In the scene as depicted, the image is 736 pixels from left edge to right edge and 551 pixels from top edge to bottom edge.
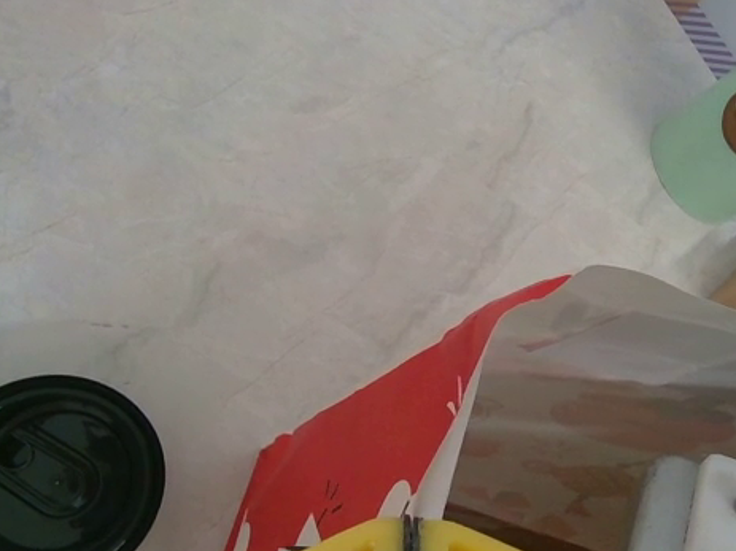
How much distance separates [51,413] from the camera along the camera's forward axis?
0.28 metres

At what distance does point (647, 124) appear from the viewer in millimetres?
537

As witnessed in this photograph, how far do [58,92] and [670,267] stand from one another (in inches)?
17.35

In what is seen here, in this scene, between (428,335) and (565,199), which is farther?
(565,199)

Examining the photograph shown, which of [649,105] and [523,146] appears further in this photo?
[649,105]

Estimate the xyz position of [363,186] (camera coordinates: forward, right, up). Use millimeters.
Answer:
(410, -2, 57)

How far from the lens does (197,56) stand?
401 mm

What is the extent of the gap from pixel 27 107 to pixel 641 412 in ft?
1.12

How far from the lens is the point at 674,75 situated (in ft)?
1.89

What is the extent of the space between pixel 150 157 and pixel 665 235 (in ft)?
1.28

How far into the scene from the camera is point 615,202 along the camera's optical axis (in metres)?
0.49

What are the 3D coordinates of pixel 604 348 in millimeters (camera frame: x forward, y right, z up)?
(161, 63, -19)

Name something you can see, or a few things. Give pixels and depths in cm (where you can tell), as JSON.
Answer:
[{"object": "table", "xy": [307, 142], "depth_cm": 40.7}, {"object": "red paper bag", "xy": [371, 445]}]

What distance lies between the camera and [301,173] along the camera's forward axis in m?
0.40

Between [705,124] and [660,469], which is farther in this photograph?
[705,124]

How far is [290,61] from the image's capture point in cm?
42.4

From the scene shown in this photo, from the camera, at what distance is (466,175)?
1.455 ft

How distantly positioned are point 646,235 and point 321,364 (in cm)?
29.4
